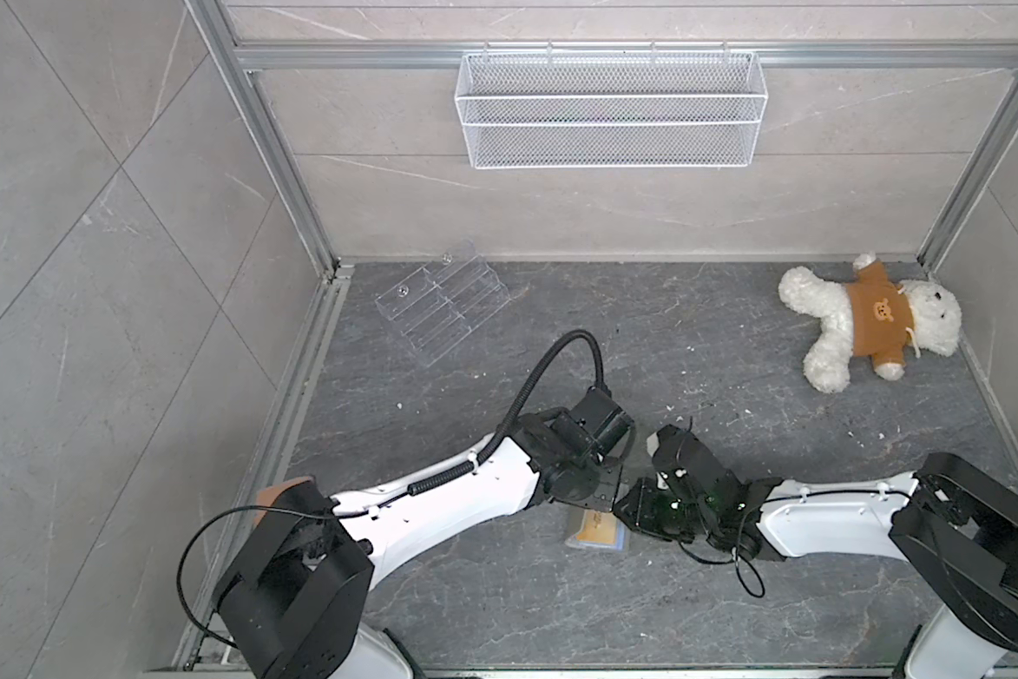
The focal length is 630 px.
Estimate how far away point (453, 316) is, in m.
1.105
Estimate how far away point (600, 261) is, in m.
1.236
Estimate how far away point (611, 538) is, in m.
0.873
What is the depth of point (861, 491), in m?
0.563
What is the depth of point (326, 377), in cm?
106.5
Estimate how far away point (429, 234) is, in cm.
121.6
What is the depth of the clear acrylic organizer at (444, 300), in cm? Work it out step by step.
Endpoints: (401, 335), (488, 264)
Physical span ≈ 19.6 cm
Apparent span = √((488 - 401)² + (335 - 264)²) = 112 px
Distance from the camera = focal length × physical span / apparent span = 630 × 19.6 / 112 = 110.2 cm
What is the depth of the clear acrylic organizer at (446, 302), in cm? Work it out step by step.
Endpoints: (419, 270), (472, 334)
Physical span ≈ 14.3 cm
Apparent span = √((472 - 419)² + (334 - 270)²) = 83 px
Distance from the camera = focal length × physical span / apparent span = 630 × 14.3 / 83 = 108.5 cm
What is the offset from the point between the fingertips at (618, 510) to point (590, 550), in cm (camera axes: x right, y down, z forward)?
-3.9, 4.9, -1.7
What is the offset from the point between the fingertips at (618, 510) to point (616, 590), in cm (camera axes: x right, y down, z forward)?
-0.4, 9.1, -4.8
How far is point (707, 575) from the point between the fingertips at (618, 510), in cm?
14.7
